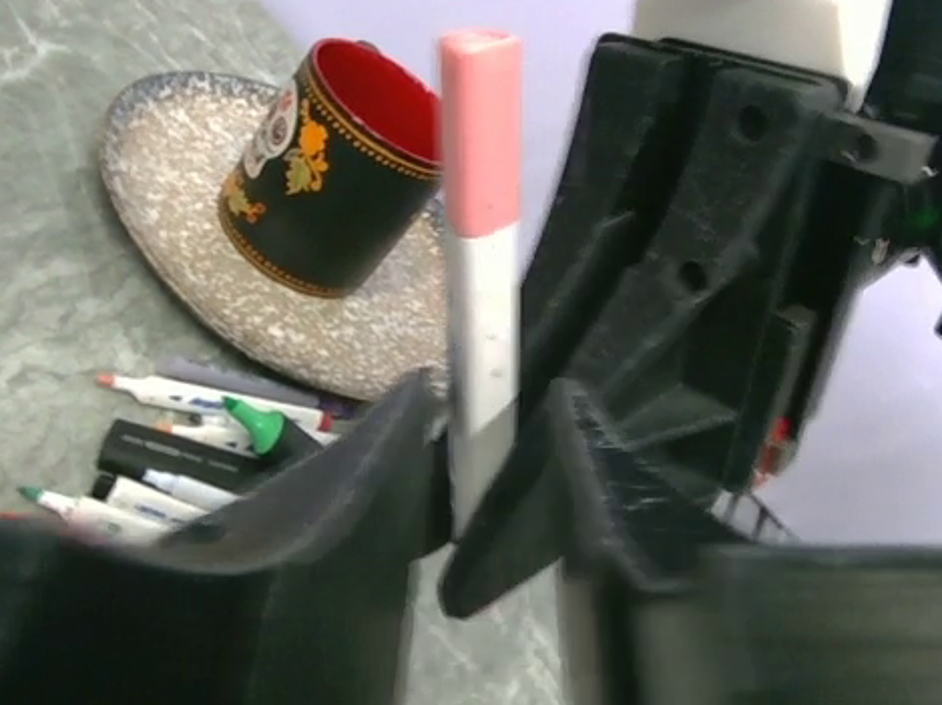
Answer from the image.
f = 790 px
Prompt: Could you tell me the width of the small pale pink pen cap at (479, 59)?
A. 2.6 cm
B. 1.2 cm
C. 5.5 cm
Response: B

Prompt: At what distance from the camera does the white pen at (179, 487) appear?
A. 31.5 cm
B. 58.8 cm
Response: A

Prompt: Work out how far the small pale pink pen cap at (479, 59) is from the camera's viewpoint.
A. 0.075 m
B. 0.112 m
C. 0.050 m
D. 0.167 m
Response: B

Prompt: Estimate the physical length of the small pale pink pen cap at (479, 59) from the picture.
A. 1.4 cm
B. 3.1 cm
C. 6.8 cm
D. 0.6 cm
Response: B

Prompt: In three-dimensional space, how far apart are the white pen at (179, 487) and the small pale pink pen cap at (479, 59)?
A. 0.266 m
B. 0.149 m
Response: A

